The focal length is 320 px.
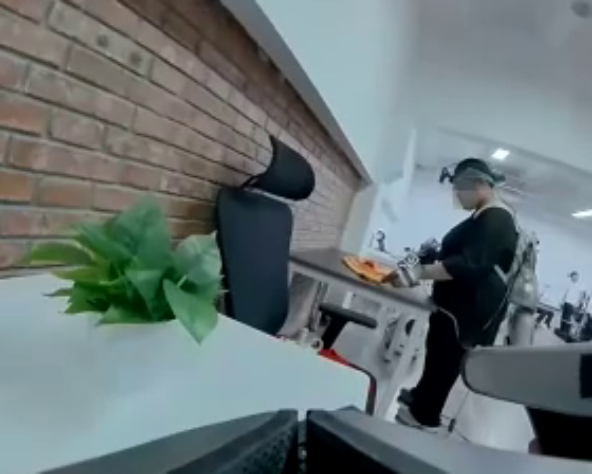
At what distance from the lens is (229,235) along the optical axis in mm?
879

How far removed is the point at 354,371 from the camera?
510mm

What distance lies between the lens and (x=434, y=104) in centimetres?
275.8

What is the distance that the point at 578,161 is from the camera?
7.594 ft

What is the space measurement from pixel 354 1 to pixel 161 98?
0.980 metres

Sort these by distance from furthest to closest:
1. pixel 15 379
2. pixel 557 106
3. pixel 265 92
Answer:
1. pixel 557 106
2. pixel 265 92
3. pixel 15 379

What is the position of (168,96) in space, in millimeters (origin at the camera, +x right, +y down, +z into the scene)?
(-296, -329, 688)

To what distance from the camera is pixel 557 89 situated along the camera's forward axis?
221.4cm

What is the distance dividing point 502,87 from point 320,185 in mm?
2057

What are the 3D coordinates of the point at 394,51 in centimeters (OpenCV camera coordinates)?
(66.6, -127.6, 198.9)

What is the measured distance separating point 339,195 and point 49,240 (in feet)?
6.659

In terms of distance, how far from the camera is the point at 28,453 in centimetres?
17.6

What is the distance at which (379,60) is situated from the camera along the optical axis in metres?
1.745

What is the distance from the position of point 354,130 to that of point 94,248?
64.66 inches

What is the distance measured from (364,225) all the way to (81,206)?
2.581 metres

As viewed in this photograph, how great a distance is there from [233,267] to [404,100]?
2.627 metres

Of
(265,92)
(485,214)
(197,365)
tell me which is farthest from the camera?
(485,214)

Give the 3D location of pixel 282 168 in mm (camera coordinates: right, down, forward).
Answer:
(-42, -209, 958)

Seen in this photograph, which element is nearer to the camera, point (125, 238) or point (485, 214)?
point (125, 238)

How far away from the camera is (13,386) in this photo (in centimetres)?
23.5

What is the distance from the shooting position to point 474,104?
260.0cm

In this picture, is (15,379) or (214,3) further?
(214,3)
